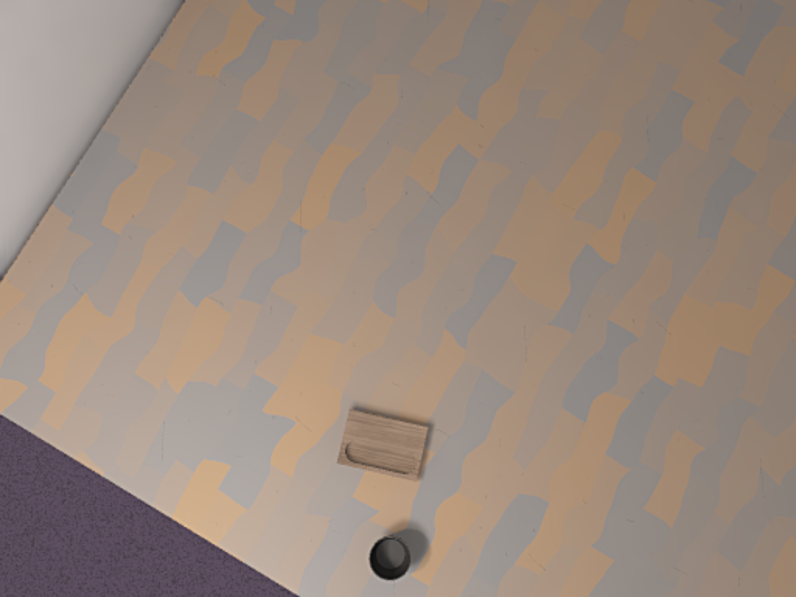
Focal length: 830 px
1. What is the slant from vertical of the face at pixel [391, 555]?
roughly 90°
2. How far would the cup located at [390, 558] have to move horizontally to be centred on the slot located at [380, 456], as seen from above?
roughly 0.111 metres
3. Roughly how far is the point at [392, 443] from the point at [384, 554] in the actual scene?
roughly 0.126 metres
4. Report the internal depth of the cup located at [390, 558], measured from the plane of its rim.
roughly 0.033 metres
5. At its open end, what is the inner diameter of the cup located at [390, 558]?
roughly 0.045 metres
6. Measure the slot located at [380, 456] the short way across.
roughly 0.026 metres
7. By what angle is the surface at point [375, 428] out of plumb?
roughly 90°
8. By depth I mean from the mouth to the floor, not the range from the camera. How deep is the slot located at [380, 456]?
roughly 0.007 metres
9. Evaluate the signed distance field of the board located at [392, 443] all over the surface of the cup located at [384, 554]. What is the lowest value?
roughly 0.064 metres
